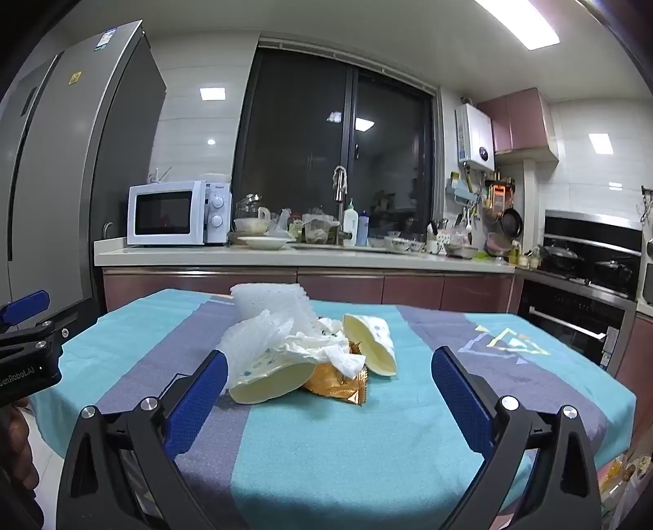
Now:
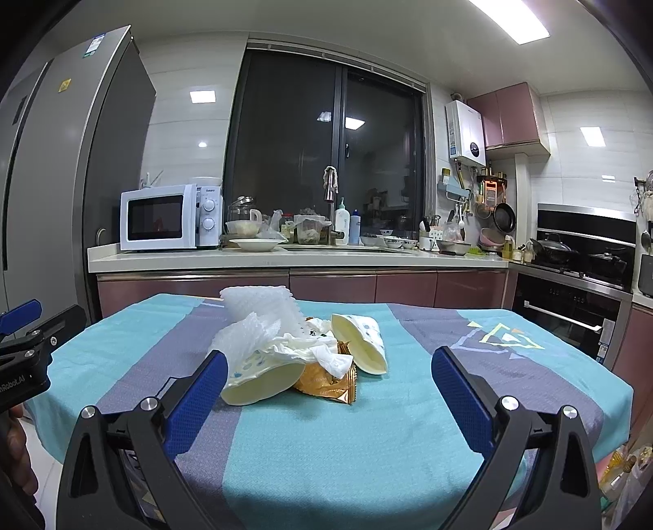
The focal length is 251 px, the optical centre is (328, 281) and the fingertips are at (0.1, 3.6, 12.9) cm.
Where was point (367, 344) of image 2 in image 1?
[378, 345]
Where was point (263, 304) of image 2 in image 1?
[276, 302]
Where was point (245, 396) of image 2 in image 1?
[254, 395]
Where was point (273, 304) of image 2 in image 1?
[286, 302]
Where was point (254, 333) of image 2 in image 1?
[268, 331]
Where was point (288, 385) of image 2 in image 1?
[298, 384]
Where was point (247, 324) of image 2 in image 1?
[260, 321]
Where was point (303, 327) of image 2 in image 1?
[315, 326]
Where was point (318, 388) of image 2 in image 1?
[328, 388]
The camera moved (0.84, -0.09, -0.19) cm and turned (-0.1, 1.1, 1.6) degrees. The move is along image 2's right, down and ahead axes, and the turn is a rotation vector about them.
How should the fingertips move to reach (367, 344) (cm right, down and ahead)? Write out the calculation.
In image 1: (378, 345)
Lens distortion: small
Without the rotation = (378, 345) rotated by (0.1, -1.1, -1.6) degrees = (375, 343)
Disparity in x = 375 - 367 = 8 px, too small to triangulate
Estimated depth: about 28.8 cm
Right of the camera: about 4.6 cm
Down from the camera: about 7.5 cm
Offset = (right, down, depth) - fingertips = (4.6, 7.5, 28.8) - (0.1, 3.6, 12.9) = (4.5, 3.9, 15.9) cm
If I closed now, would that point be between the fingertips? no
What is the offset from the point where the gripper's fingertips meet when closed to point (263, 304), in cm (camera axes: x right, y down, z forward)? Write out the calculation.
In image 1: (276, 302)
Lens distortion: small
Without the rotation = (276, 302) rotated by (0.1, -1.1, -1.6) degrees = (272, 303)
Disparity in x = 272 - 263 = 9 px, too small to triangulate
Estimated depth: about 25.6 cm
Right of the camera: about -6.8 cm
Down from the camera: about 2.4 cm
Offset = (right, down, depth) - fingertips = (-6.8, 2.4, 25.6) - (0.1, 3.6, 12.9) = (-6.9, -1.2, 12.7) cm
If I closed now, would that point be between the fingertips? no
